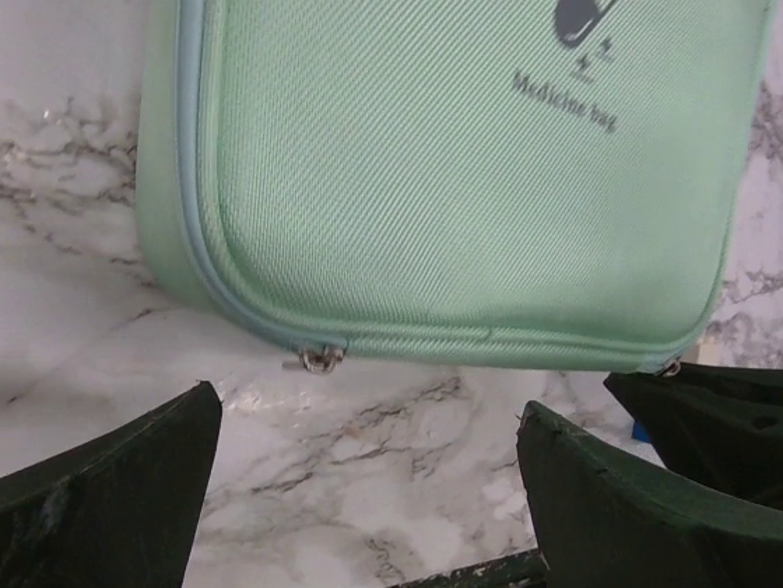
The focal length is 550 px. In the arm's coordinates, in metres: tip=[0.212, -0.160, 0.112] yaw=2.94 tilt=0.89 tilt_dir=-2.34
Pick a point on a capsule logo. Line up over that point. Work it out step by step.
Capsule logo: pixel (572, 31)
Where the gripper would land: (235, 354)
Gap right in the picture ≈ 0.090 m
Gap up in the picture ≈ 0.117 m
Picture right, in the arm's axes = (cos(yaw), sin(yaw)) = (cos(2.94), sin(2.94)) = (-0.980, 0.200)
Picture up, in the arm's axes = (-sin(yaw), cos(yaw)) = (-0.200, -0.980)
Move = gap right * picture right + gap up * picture up = 0.090 * (-0.980, 0.200) + 0.117 * (-0.200, -0.980) = (-0.112, -0.097) m
Goal = tip + move = (0.212, -0.160) + (-0.112, -0.097) = (0.100, -0.257) m
Length of the move = sqrt((-0.112)^2 + (-0.097)^2) = 0.148 m
Lined up before moving (within 0.02 m)? 0.148 >= 0.02, so no
